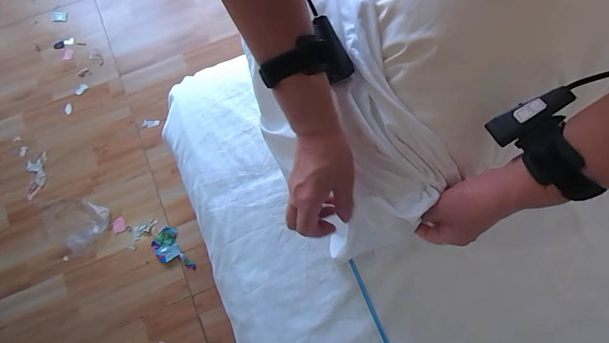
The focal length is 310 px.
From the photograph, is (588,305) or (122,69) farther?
(122,69)

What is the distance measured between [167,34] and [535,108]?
52.25 inches

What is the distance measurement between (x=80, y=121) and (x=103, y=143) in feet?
0.375

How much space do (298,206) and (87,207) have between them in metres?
1.015

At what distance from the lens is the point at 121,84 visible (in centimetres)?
116.7

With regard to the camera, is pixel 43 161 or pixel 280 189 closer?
pixel 280 189

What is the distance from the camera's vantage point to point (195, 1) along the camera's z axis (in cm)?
129.1

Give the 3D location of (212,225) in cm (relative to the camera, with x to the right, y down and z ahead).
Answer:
(-15.0, 8.9, 50.4)

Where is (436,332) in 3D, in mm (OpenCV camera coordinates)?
(196, 239, 462)

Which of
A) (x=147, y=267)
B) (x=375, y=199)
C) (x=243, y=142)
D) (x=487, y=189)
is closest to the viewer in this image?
(x=487, y=189)

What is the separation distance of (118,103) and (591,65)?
1.290 meters

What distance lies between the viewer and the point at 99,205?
40.86 inches

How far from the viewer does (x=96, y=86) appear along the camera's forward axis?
3.837ft

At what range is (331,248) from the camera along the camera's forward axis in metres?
0.464

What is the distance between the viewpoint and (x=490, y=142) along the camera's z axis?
1.219 feet

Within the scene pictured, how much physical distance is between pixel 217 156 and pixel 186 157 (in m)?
0.063

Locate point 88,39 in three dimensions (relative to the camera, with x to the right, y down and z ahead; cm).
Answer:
(-84.9, -51.9, 121.3)

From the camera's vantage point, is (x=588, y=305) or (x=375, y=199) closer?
(x=375, y=199)

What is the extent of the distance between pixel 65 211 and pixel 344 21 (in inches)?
44.37

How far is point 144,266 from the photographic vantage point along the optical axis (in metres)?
1.009

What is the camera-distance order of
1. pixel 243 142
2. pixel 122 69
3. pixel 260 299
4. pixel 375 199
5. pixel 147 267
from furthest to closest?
pixel 122 69
pixel 147 267
pixel 243 142
pixel 260 299
pixel 375 199

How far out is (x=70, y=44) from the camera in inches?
47.28

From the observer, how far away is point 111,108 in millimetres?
1131
